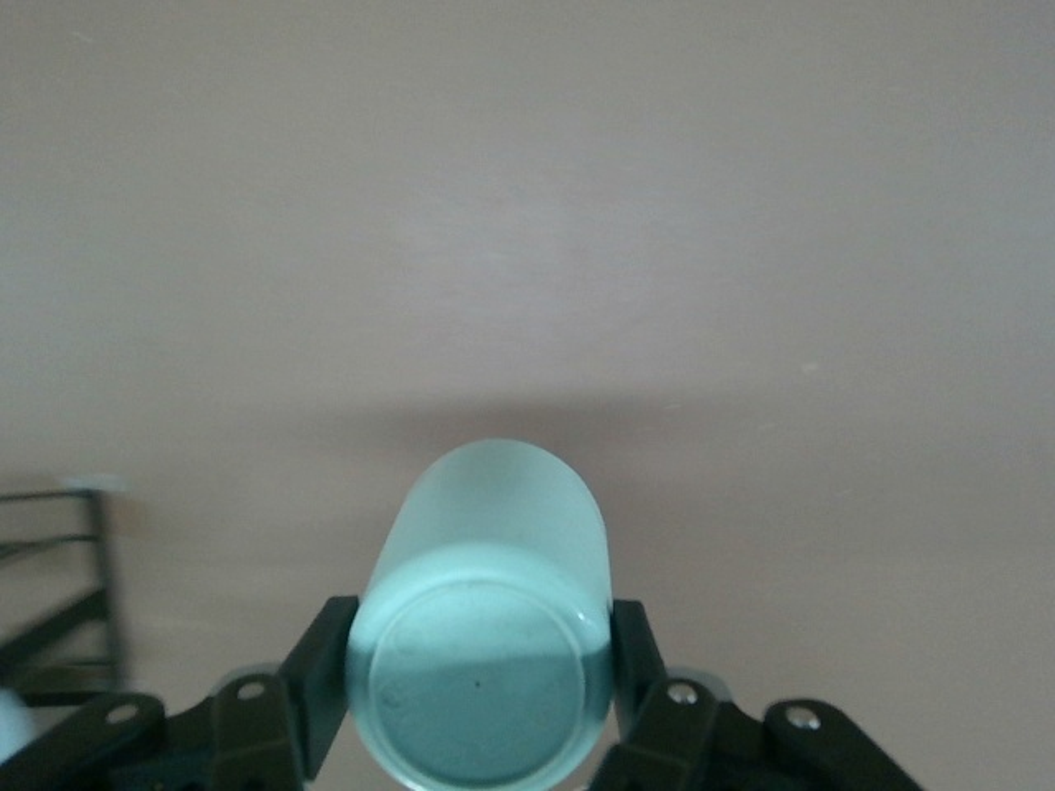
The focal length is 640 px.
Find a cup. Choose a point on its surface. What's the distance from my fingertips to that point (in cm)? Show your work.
Where the fingertips would meet: at (489, 630), depth ~ 16.4 cm
Cup: at (478, 668), depth ~ 12.3 cm
Forward = object depth - fingertip depth = 12.3 - 16.4 = -4.1 cm
Right of the fingertips ~ 0.1 cm
Down from the fingertips ~ -0.7 cm
Distance = sqrt(forward**2 + right**2 + down**2) = sqrt((-4.1)**2 + 0.1**2 + (-0.7)**2) = 4.2 cm
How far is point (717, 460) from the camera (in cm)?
38.1
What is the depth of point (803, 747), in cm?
9.7
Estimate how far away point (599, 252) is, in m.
0.367
